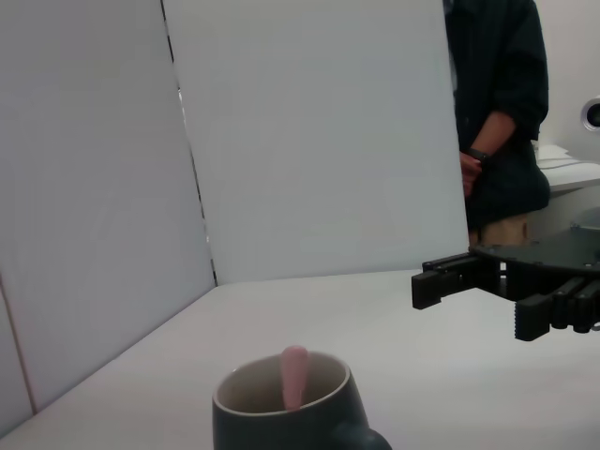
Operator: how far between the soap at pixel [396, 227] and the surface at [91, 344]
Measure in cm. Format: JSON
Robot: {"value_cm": null}
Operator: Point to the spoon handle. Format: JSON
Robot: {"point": [292, 376]}
